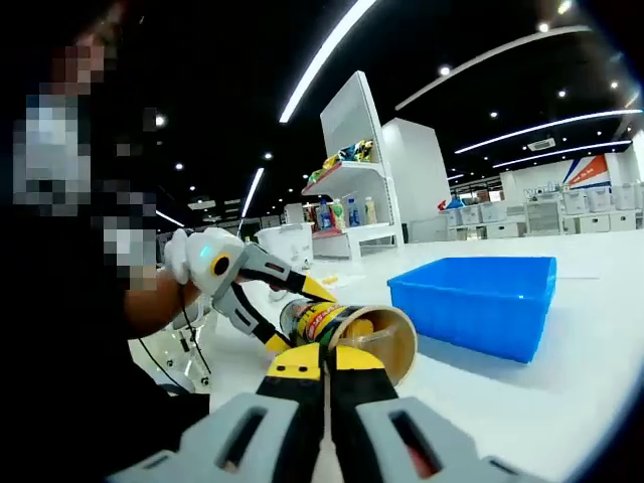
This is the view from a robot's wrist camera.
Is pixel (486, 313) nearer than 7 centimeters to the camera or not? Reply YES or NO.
NO
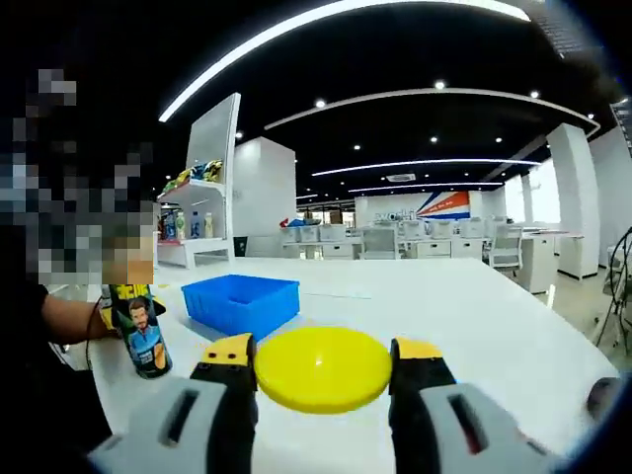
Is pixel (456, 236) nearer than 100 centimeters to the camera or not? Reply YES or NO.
NO
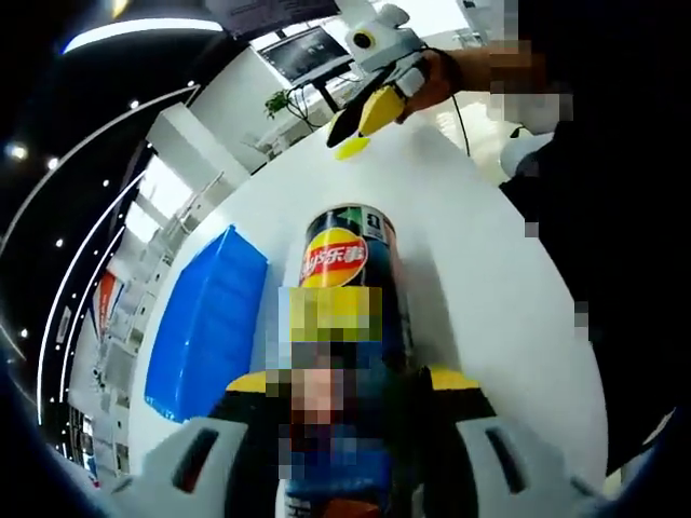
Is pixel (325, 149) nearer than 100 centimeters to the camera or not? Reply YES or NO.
YES
